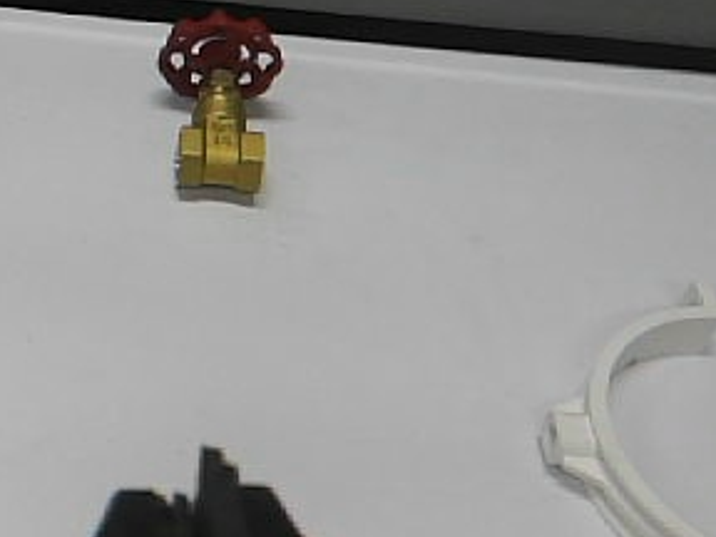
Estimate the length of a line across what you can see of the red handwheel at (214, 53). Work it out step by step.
Real size: about 5.0 cm
Endpoints: (160, 53), (279, 53)
Size in pixels = 279 - 160 = 119 px
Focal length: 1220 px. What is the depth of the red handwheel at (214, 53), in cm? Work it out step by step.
Depth = focal length * real size / size in pixels = 1220 * 5.0 / 119 = 51.3 cm
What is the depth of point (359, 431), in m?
0.417
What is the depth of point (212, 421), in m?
0.412
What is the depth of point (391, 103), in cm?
55.2
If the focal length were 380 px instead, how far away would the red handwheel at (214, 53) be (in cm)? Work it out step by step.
Depth = focal length * real size / size in pixels = 380 * 5.0 / 119 = 16.0 cm
